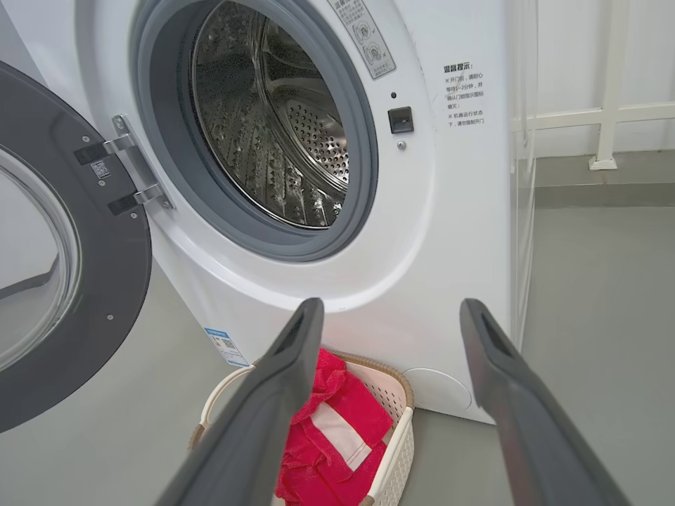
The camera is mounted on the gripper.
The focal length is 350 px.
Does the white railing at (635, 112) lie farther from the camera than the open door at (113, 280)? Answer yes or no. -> yes
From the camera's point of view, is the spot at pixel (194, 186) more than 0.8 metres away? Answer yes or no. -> no
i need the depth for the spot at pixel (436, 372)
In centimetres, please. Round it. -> about 48 centimetres
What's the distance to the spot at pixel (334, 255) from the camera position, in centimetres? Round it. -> about 49 centimetres
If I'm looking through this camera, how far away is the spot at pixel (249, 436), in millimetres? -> about 66 millimetres
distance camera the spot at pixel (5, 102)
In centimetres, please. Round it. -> about 45 centimetres
